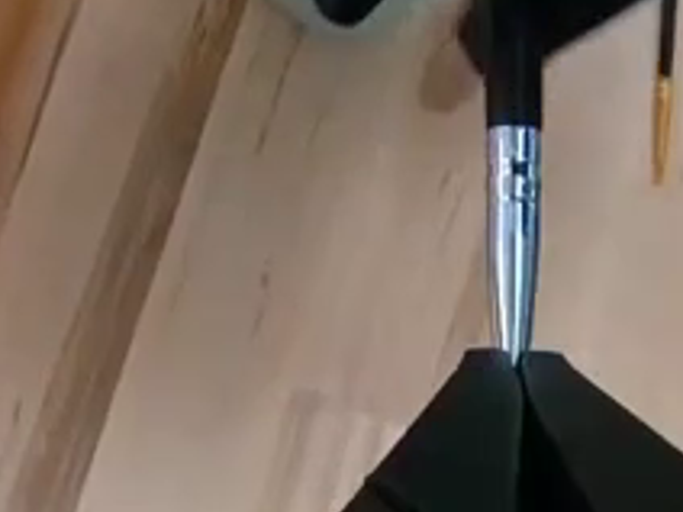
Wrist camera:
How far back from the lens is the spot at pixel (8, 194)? The camera depth at the spot at pixel (8, 194) is 305 mm.
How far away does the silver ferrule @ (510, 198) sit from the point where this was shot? Relative to the camera, the silver ferrule @ (510, 198) sits at a depth of 113 mm.
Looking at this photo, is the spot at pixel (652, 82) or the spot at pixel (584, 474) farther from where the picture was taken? Of the spot at pixel (652, 82) and the spot at pixel (584, 474), the one sitting further away is the spot at pixel (652, 82).
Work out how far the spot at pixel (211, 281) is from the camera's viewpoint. The estimated depth of the spot at pixel (211, 281) from the camera is 313 mm.
